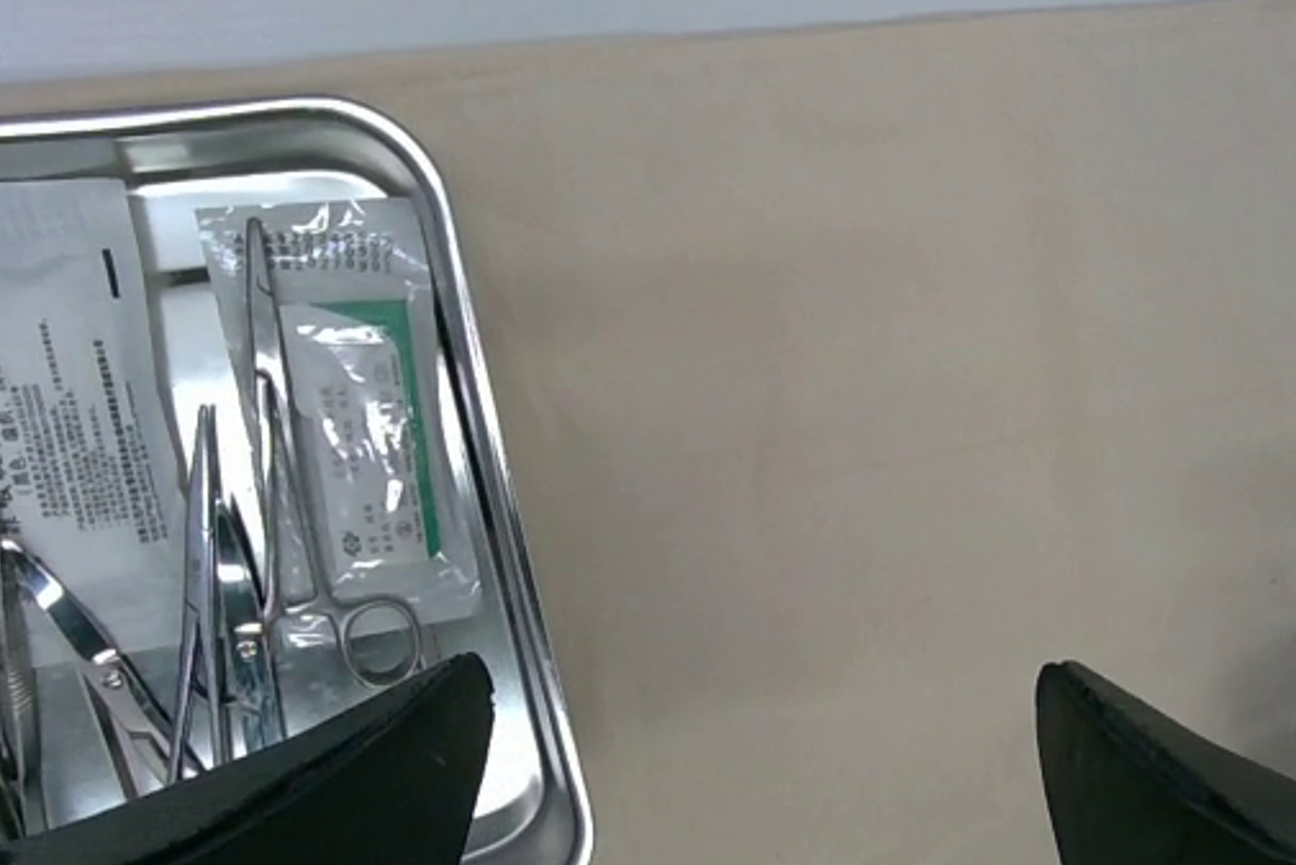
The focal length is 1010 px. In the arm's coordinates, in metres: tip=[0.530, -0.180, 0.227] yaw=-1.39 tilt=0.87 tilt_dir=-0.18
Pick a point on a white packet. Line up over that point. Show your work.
White packet: at (78, 435)
Spot straight below the gripper: (554, 564)
Gap right in the image ~ -0.129 m
Gap up in the image ~ 0.039 m
Image right, in the arm's axes = (cos(yaw), sin(yaw)) = (cos(-1.39), sin(-1.39)) = (0.180, -0.984)
Image up, in the arm's axes = (-sin(yaw), cos(yaw)) = (0.984, 0.180)
Move = gap right * image right + gap up * image up = -0.129 * (0.180, -0.984) + 0.039 * (0.984, 0.180) = (0.015, 0.134) m
Goal = tip + move = (0.530, -0.180) + (0.015, 0.134) = (0.545, -0.046) m
Length of the move = sqrt(0.015**2 + 0.134**2) = 0.135 m
Lined up already (within 0.02 m)? 0.135 >= 0.02, so no
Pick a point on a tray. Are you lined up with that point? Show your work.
Tray: at (186, 160)
Spot straight below the gripper: (554, 564)
Gap right in the image ~ -0.099 m
Gap up in the image ~ 0.113 m
Image right, in the arm's axes = (cos(yaw), sin(yaw)) = (cos(-1.39), sin(-1.39)) = (0.180, -0.984)
Image up, in the arm's axes = (-sin(yaw), cos(yaw)) = (0.984, 0.180)
Move = gap right * image right + gap up * image up = -0.099 * (0.180, -0.984) + 0.113 * (0.984, 0.180) = (0.093, 0.118) m
Goal = tip + move = (0.530, -0.180) + (0.093, 0.118) = (0.623, -0.062) m
Length of the move = sqrt(0.093**2 + 0.118**2) = 0.150 m
Lined up (within 0.02 m)? 0.150 >= 0.02, so no
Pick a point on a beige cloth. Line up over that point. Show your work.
Beige cloth: at (940, 358)
Spot straight below the gripper: (554, 564)
Gap right in the image ~ 0.142 m
Gap up in the image ~ 0.074 m
Image right, in the arm's axes = (cos(yaw), sin(yaw)) = (cos(-1.39), sin(-1.39)) = (0.180, -0.984)
Image up, in the arm's axes = (-sin(yaw), cos(yaw)) = (0.984, 0.180)
Move = gap right * image right + gap up * image up = 0.142 * (0.180, -0.984) + 0.074 * (0.984, 0.180) = (0.098, -0.126) m
Goal = tip + move = (0.530, -0.180) + (0.098, -0.126) = (0.628, -0.306) m
Length of the move = sqrt(0.098**2 + (-0.126)**2) = 0.160 m
Lined up already (within 0.02 m)? 0.160 >= 0.02, so no
